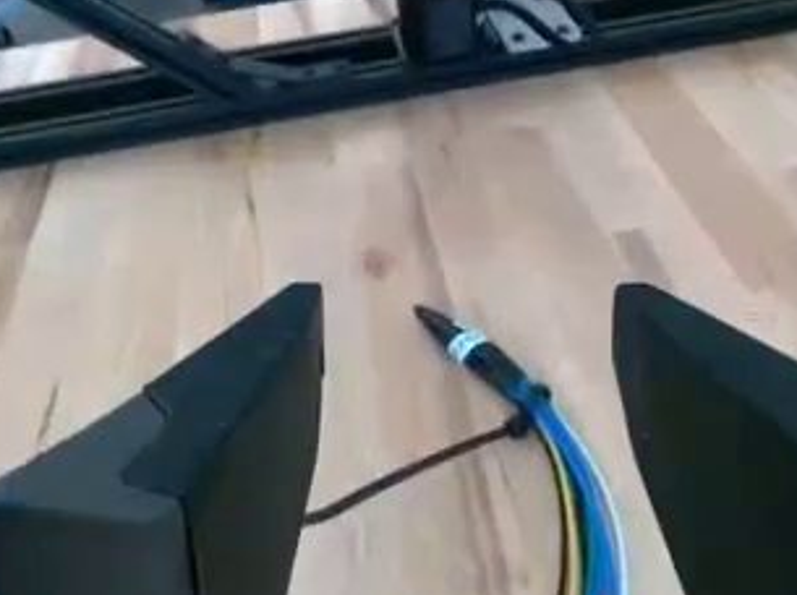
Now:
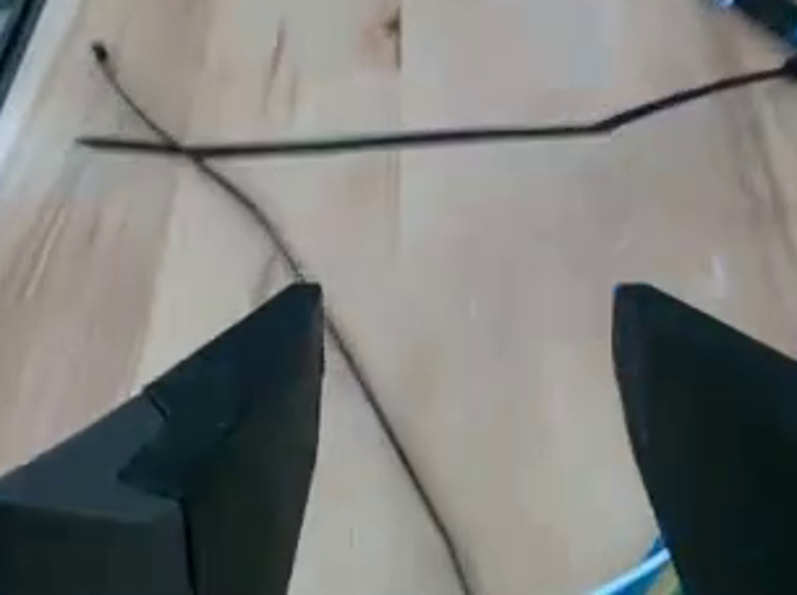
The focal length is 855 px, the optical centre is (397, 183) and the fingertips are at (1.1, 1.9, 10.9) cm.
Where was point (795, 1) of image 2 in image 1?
[514, 362]
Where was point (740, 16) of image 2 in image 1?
[471, 373]
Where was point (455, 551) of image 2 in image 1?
out of view
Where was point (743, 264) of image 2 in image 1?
out of view
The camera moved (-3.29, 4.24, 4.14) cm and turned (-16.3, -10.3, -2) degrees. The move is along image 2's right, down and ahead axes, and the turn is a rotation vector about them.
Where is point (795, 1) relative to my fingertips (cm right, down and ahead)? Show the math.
Same point in image 1: (514, 362)
Lens distortion: small
Without the rotation = (514, 362) rotated by (16.3, 10.3, 2) degrees = (671, 125)
Shift in x = 671 - 795 = -124 px
Pixels from centre = 671 - 397 = 274 px
Depth = (focal length · move right - pixels from centre · move ahead) / shift = (855 · (-3.29) - 274 · 4.14) / (-124) = (-2812.95 - 1134.36) / (-124) = -3947.31 / (-124) = 31.8 cm
Right of the camera ≈ 15.0 cm
Down from the camera ≈ -6.8 cm
From the fingertips = (right, down, depth) - fingertips = (15.0, -6.8, 31.8) - (1.1, 1.9, 10.9) = (13.9, -8.7, 20.9) cm
Between the fingers? no
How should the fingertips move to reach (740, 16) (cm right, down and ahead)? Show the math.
Same point in image 1: (471, 373)
Lens distortion: small
Without the rotation = (471, 373) rotated by (16.3, 10.3, 2) degrees = (625, 133)
Shift in y = 133 - 16 = 117 px
Pixels from centre = 133 - 183 = -50 px
Depth = (focal length · move down - pixels from centre · move ahead) / shift = (855 · 4.24 - (-50) · 4.14) / 117 = (3625.2 - (-207)) / 117 = 3832.2 / 117 = 32.8 cm
Right of the camera = (x - centre x) · depth / focal length = (740 - 397) · 32.8 / 855 = 13.2 cm
Down from the camera = (y - centre y) · depth / focal length = (16 - 183) · 32.8 / 855 = -6.4 cm
From the fingertips = (right, down, depth) - fingertips = (13.2, -6.4, 32.8) - (1.1, 1.9, 10.9) = (12.1, -8.3, 21.9) cm
Between the fingers? no
